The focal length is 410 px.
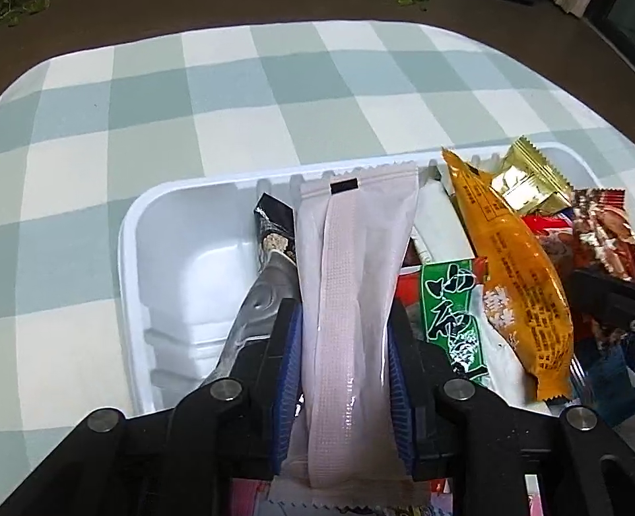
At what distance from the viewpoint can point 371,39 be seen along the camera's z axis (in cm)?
31.0

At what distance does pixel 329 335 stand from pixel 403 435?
36 millimetres

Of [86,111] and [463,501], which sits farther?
[86,111]

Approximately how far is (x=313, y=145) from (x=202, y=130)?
6.8 centimetres

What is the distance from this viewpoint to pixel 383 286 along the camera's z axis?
109 mm

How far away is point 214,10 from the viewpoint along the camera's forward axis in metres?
1.087

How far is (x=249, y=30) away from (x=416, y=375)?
300 mm

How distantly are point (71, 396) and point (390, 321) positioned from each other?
13.9 centimetres

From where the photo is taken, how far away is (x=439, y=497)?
10.4 cm

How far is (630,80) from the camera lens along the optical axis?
1.490 meters

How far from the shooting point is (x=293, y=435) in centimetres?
10.1

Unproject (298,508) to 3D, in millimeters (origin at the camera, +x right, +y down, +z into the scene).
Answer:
(-6, 71, 99)

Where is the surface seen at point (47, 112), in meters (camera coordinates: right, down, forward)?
(-0.184, -0.091, 0.218)

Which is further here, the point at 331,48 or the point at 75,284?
the point at 331,48

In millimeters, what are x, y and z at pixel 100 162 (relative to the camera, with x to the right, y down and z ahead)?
(-126, -51, 206)

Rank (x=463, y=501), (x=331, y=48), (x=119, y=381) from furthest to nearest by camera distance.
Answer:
(x=331, y=48)
(x=119, y=381)
(x=463, y=501)

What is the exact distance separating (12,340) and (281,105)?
0.211m

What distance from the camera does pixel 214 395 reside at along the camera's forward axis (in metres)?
0.077

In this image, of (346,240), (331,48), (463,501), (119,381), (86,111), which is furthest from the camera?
(331,48)

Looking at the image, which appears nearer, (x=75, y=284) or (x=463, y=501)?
(x=463, y=501)

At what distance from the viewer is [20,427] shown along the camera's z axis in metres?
0.133

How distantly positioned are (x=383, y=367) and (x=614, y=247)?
13.3cm

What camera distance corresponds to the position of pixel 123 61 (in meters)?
0.251
